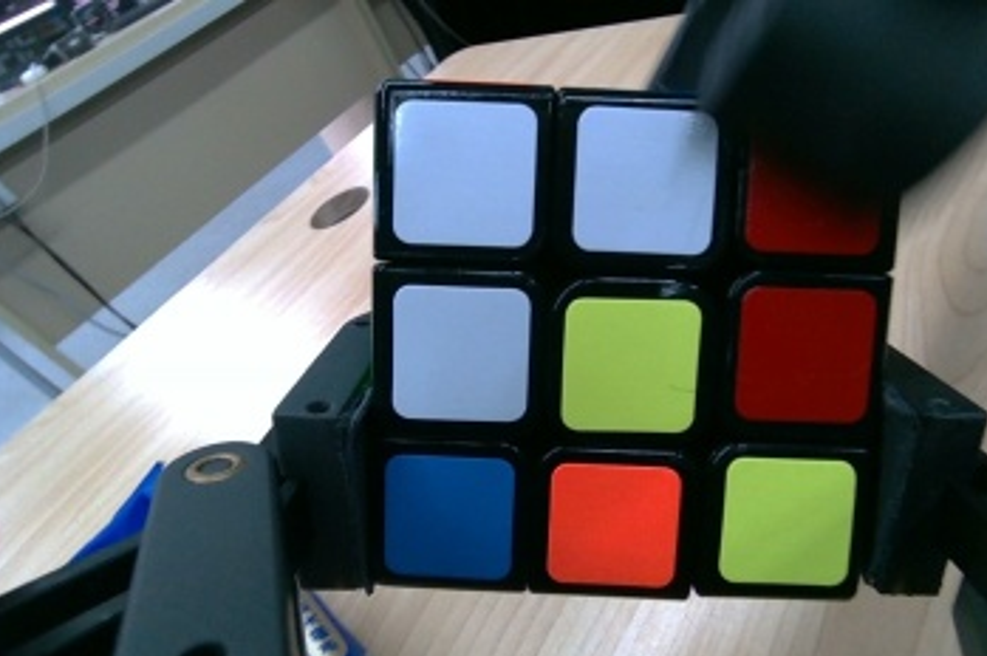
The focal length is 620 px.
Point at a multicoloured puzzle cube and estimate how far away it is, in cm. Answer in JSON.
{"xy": [634, 289], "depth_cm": 7.6}
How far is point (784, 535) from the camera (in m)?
0.078
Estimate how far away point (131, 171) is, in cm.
135.7
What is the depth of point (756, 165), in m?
0.073
